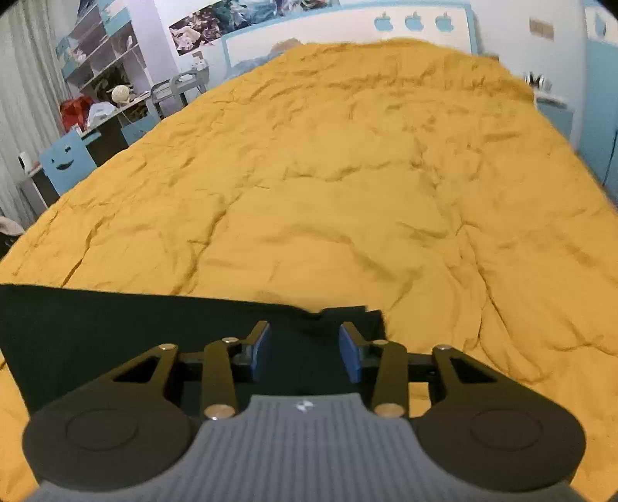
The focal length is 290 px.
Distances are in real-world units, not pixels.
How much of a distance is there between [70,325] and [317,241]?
1.244 ft

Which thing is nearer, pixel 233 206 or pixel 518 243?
pixel 518 243

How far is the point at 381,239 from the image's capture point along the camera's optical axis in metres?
0.305

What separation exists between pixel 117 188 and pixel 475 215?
0.835 metres

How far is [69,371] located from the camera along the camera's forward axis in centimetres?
24.9

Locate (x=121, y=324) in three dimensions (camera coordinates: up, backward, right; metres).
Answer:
(-0.080, -0.300, -0.225)

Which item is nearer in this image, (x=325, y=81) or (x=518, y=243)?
(x=518, y=243)

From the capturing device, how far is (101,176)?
0.745 meters

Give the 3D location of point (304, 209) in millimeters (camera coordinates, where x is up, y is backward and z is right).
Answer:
(67, -384, 0)

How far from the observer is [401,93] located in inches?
29.99

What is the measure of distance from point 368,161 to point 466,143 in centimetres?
20.4

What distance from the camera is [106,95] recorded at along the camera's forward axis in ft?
5.990

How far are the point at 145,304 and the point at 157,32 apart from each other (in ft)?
7.399

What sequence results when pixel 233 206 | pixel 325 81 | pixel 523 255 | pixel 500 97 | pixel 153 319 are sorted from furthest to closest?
pixel 325 81 > pixel 500 97 > pixel 233 206 > pixel 153 319 > pixel 523 255

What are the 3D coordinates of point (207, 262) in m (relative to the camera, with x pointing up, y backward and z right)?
(-0.004, -0.355, -0.124)

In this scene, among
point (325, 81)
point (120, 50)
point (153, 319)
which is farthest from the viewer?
point (120, 50)

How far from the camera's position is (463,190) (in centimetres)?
34.9

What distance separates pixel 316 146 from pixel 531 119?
0.591 meters

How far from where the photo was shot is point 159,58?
155.4 centimetres

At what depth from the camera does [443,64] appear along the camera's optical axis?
2.673 ft

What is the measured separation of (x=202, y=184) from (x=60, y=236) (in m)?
0.451

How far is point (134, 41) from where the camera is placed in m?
1.367

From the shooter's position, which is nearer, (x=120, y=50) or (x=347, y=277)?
(x=347, y=277)
